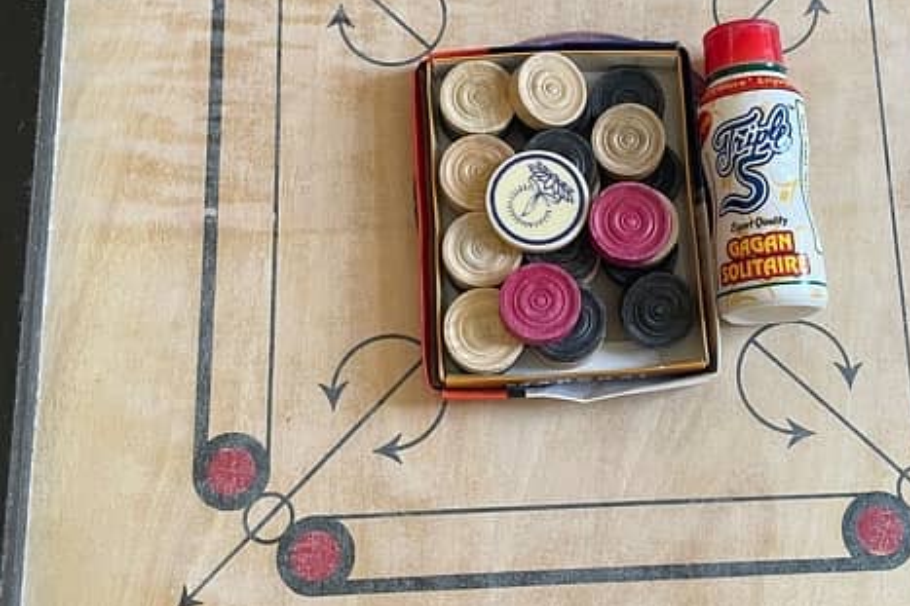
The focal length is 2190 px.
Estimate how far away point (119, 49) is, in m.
0.952
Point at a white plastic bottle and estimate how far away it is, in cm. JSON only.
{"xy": [757, 178], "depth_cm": 89.3}
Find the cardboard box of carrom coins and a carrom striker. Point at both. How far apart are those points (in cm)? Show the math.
Cardboard box of carrom coins: at (562, 221), depth ≈ 89.8 cm
Carrom striker: at (536, 201), depth ≈ 89.8 cm
Gap in the image plane ≈ 1.3 cm
Depth gap = 89.8 - 89.8 = 0.0 cm
Straight-line distance = sqrt(gap in the image plane^2 + depth gap^2) = sqrt(1.3^2 + 0.0^2) = 1.3 cm
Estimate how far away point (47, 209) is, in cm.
92.3
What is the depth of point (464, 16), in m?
0.960
